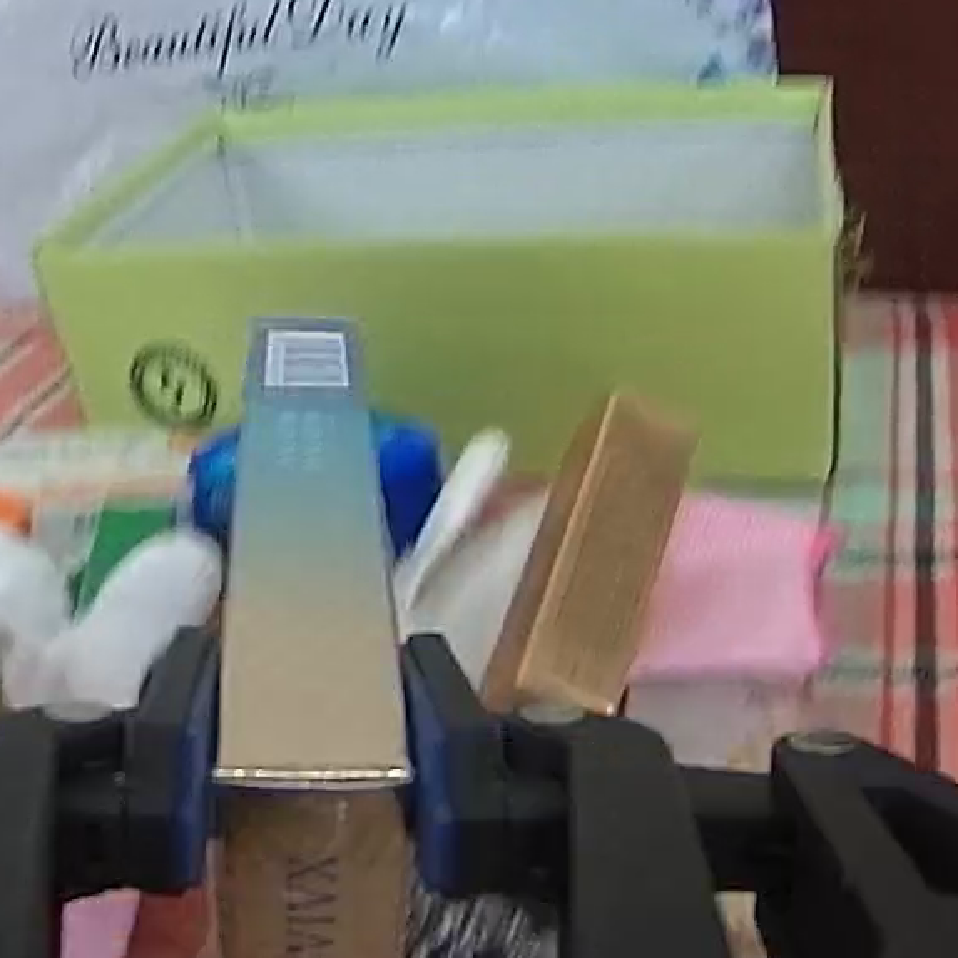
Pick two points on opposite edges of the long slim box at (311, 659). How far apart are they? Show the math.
Physical size: about 1.7 cm
Edges: (220, 658), (396, 660)
Size in pixels = sqrt((396 - 220)^2 + (660 - 658)^2) = 176 px
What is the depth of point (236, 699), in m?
0.114
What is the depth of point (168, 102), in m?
0.585
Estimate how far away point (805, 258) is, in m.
0.338
